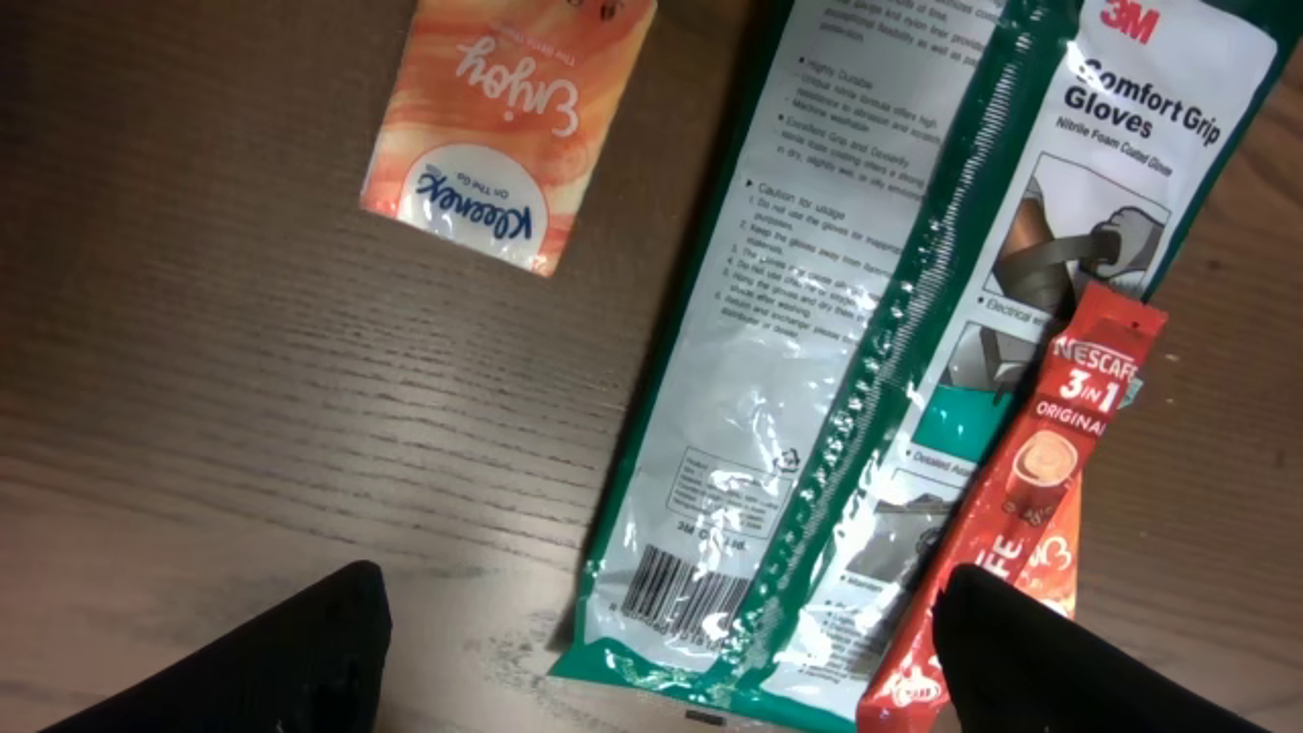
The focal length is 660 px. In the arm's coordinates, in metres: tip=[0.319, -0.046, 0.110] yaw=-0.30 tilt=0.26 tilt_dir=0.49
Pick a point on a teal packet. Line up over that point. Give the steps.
Teal packet: at (799, 461)
Going straight down, the gripper lands at: (582, 370)
Error right in the image ≈ 0.062 m
Error up in the image ≈ -0.023 m
Image right, in the arm's axes = (cos(yaw), sin(yaw)) = (cos(-0.30), sin(-0.30)) = (0.955, -0.296)
Image up, in the arm's axes = (-sin(yaw), cos(yaw)) = (0.296, 0.955)
Move = error right × image right + error up × image up = 0.062 × (0.955, -0.296) + (-0.023) × (0.296, 0.955) = (0.052, -0.040) m
New position = tip + move = (0.319, -0.046) + (0.052, -0.040) = (0.371, -0.086) m
Length of the move = √(0.052² + (-0.040)²) = 0.066 m
Already lined up (within 0.02 m)? 0.066 ≥ 0.02, so no
